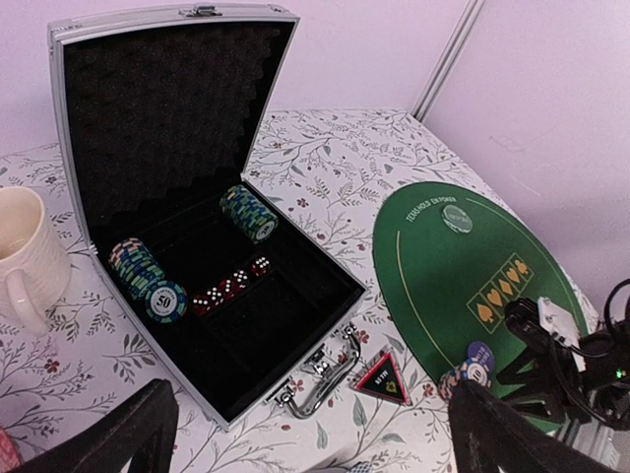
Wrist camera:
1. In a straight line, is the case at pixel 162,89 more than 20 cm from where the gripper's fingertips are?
yep
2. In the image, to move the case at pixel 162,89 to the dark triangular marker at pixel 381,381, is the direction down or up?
down
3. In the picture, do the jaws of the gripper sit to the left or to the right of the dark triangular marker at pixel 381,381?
left
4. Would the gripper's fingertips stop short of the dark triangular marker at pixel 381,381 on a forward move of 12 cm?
yep
